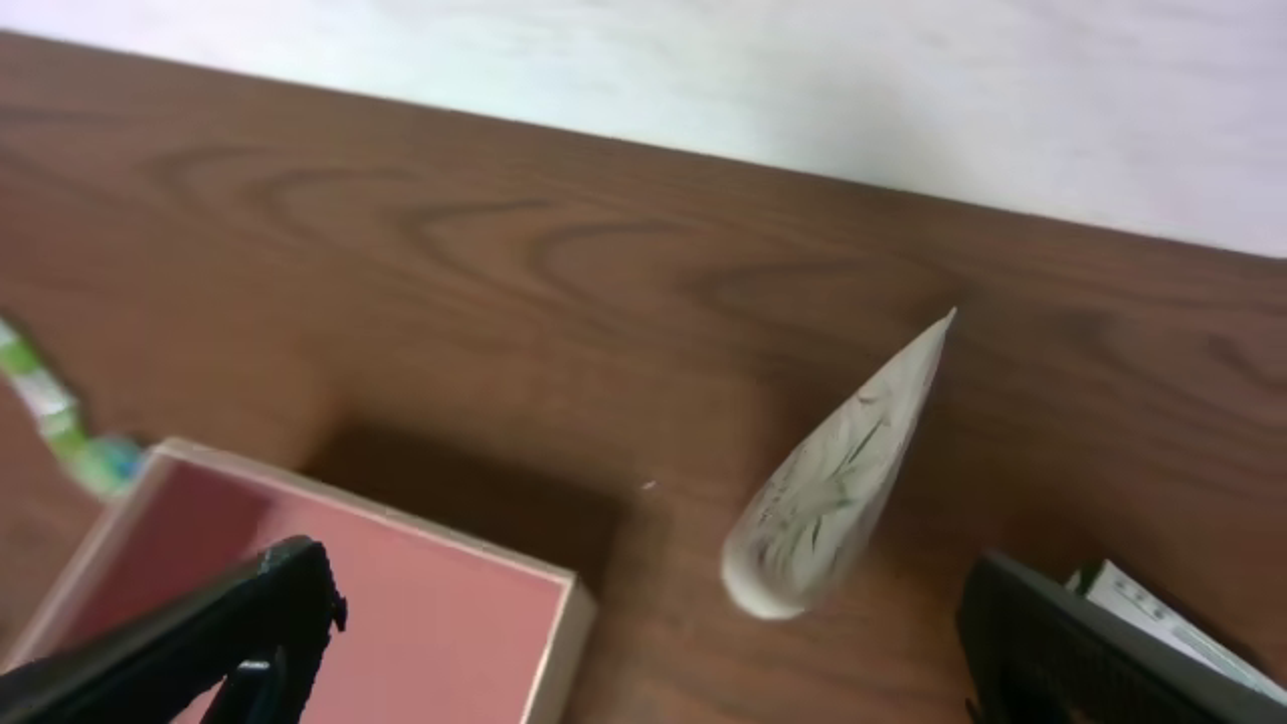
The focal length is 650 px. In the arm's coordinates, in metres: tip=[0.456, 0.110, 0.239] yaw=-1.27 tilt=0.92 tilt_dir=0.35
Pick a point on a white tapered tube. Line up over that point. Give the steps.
White tapered tube: at (835, 483)
Where the gripper would land: (670, 676)
Error right in the image: about 0.049 m
Error up in the image: about 0.041 m
Image right, in the arm's axes = (cos(yaw), sin(yaw)) = (cos(-1.27), sin(-1.27)) = (0.296, -0.955)
Image up, in the arm's axes = (-sin(yaw), cos(yaw)) = (0.955, 0.296)
Move = error right * image right + error up * image up = 0.049 * (0.296, -0.955) + 0.041 * (0.955, 0.296) = (0.054, -0.035) m
Goal = tip + move = (0.456, 0.110) + (0.054, -0.035) = (0.510, 0.075) m
Distance to move = sqrt(0.054^2 + (-0.035)^2) = 0.064 m
Lined up before moving (within 0.02 m)? 0.064 >= 0.02, so no
